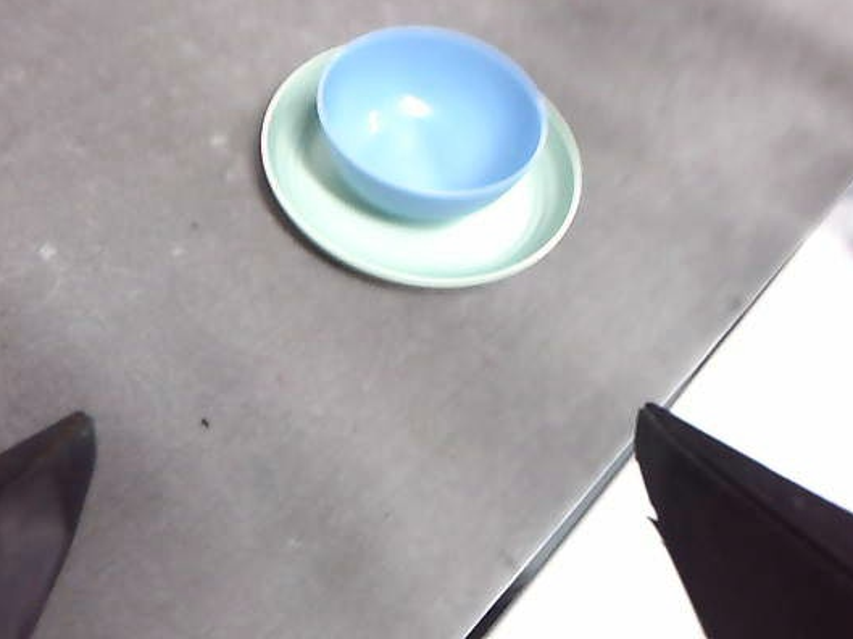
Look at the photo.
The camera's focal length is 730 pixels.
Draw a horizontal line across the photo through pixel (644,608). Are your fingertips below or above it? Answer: Above
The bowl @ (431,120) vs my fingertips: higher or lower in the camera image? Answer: Higher
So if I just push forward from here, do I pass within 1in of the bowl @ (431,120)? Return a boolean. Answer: False
